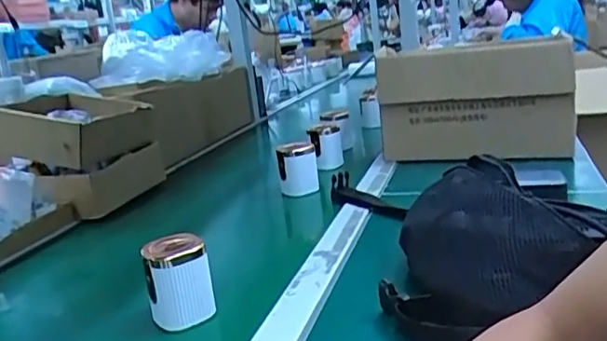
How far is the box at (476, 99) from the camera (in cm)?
97.6
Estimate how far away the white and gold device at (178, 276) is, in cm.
54.8
